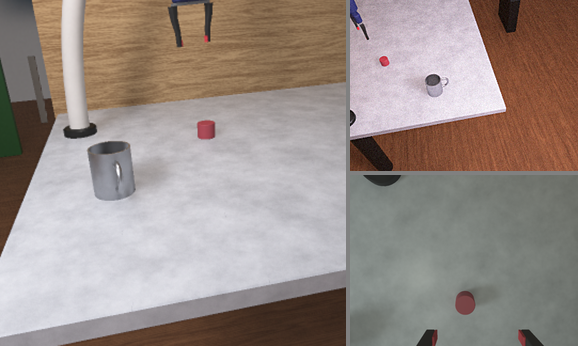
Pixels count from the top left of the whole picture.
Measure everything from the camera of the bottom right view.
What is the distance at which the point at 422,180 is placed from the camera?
0.35 m

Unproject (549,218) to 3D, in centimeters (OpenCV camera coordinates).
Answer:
(19.6, -9.6, 36.5)

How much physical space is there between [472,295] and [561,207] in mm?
287

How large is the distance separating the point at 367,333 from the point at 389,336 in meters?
0.05

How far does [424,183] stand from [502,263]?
25.5cm

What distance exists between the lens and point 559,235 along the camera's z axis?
0.37 m

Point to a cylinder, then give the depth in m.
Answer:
(465, 302), 0.340 m

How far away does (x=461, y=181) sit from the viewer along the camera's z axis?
355 millimetres

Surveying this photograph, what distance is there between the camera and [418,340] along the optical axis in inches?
15.09

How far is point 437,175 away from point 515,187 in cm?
17.6

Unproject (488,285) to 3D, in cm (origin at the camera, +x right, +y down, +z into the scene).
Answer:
(5.8, 6.0, 37.5)

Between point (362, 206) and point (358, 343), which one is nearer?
point (362, 206)

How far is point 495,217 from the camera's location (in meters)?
0.36

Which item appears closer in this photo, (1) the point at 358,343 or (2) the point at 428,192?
(2) the point at 428,192

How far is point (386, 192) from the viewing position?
0.35 meters

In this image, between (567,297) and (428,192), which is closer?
(428,192)

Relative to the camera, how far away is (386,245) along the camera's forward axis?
36.4cm

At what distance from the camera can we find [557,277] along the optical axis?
37.6 centimetres
